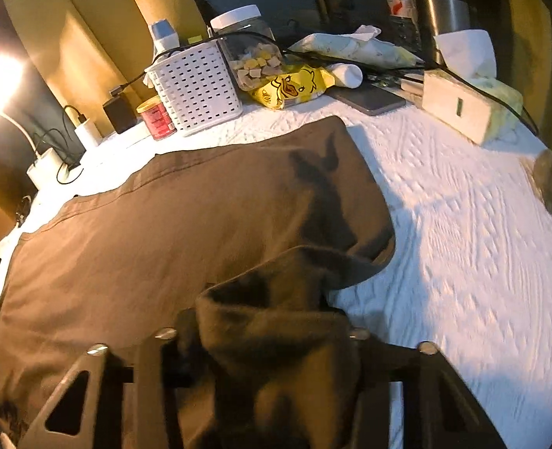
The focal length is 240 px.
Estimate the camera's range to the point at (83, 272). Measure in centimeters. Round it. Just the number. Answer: 17
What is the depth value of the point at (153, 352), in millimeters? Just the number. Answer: 68
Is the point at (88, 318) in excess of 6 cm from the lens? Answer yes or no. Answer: Yes.
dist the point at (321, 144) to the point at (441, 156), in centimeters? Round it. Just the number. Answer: 11
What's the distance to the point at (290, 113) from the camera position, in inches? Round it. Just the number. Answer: 11
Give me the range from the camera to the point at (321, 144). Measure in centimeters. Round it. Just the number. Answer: 19
